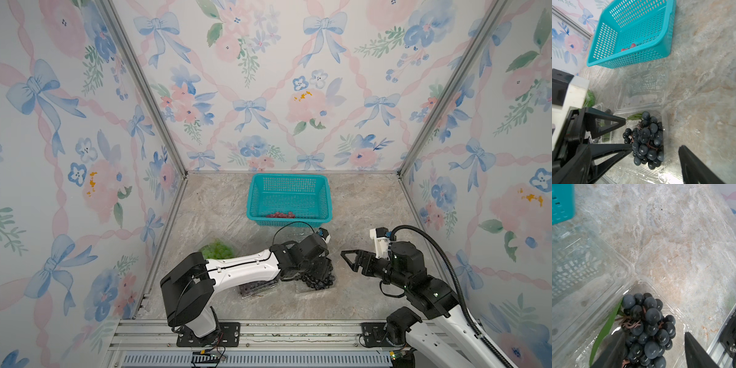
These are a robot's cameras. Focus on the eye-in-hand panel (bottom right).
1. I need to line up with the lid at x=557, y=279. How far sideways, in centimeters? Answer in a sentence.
To line the gripper up with the lid at x=557, y=279, it needs to move 15.6 cm left.
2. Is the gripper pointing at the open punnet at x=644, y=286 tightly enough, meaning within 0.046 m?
Yep.
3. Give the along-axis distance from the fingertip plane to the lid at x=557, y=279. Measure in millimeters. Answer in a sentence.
The approach-axis offset between the TCP and the lid at x=557, y=279 is 84 mm.
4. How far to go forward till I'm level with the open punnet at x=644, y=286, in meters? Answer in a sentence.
Depth-wise, along the approach, the open punnet at x=644, y=286 lies in front of the fingers by 0.119 m.
